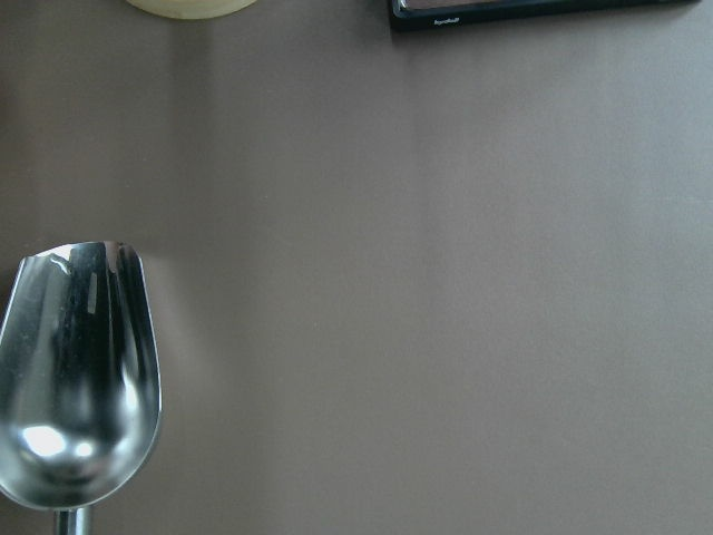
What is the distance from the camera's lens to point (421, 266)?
1.073ft

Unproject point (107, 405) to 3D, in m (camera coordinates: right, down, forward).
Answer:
(-0.145, 0.081, 0.298)

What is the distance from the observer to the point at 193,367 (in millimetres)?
321

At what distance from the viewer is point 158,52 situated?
1.080 ft

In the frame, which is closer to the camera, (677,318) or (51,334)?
(51,334)

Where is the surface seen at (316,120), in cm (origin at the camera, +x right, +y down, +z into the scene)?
(-2.6, -9.3, 33.0)

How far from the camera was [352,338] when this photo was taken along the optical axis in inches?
12.75

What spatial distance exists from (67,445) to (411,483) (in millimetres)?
203

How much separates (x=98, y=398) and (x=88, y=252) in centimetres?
8.7

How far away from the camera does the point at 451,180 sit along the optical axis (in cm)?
33.0

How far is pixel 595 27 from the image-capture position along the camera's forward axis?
1.106 ft

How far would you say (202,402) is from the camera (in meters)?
0.320

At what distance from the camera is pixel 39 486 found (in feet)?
0.910

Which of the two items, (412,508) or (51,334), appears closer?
(51,334)

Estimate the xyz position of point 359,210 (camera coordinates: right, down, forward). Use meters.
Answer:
(0.001, -0.035, 0.328)

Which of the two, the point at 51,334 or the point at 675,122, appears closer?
the point at 51,334

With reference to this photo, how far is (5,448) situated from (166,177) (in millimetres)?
177

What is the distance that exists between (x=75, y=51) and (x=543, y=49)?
301 mm

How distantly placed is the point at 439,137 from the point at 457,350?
13.6cm

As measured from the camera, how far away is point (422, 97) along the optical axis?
1.090 ft

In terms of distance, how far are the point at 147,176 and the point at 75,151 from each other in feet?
0.159
